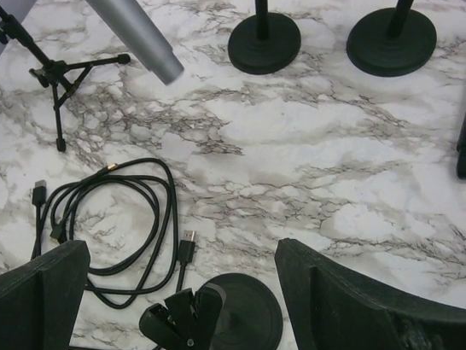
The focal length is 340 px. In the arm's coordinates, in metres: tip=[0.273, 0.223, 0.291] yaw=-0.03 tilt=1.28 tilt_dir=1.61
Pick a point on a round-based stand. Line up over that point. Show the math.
Round-based stand: at (250, 323)
Spot straight below the gripper: (245, 306)
Gap right in the image: about 0.005 m
Gap up in the image: about -0.020 m
Image right, in the arm's axes = (cos(yaw), sin(yaw)) = (cos(-0.03), sin(-0.03)) = (1.000, -0.030)
Image up, in the arm's axes = (-sin(yaw), cos(yaw)) = (0.030, 1.000)
Move = gap right * image right + gap up * image up = 0.005 * (1.000, -0.030) + (-0.020) * (0.030, 1.000) = (0.004, -0.020) m
New position = tip + move = (0.273, 0.223) + (0.004, -0.020) = (0.277, 0.203) m
Length of the move = sqrt(0.004^2 + (-0.020)^2) = 0.02040 m
Already lined up (within 0.02 m)? 0.02040 >= 0.02, so no
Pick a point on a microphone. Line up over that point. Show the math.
Microphone: at (121, 14)
Spot straight below the gripper: (245, 306)
Gap right in the image: about -0.069 m
Gap up in the image: about 0.230 m
Image right, in the arm's axes = (cos(yaw), sin(yaw)) = (cos(-0.03), sin(-0.03)) = (1.000, -0.030)
Image up, in the arm's axes = (-sin(yaw), cos(yaw)) = (0.030, 1.000)
Move = gap right * image right + gap up * image up = -0.069 * (1.000, -0.030) + 0.230 * (0.030, 1.000) = (-0.062, 0.232) m
New position = tip + move = (0.273, 0.223) + (-0.062, 0.232) = (0.211, 0.455) m
Length of the move = sqrt((-0.062)^2 + 0.232^2) = 0.240 m
Already lined up (within 0.02 m)? 0.240 >= 0.02, so no
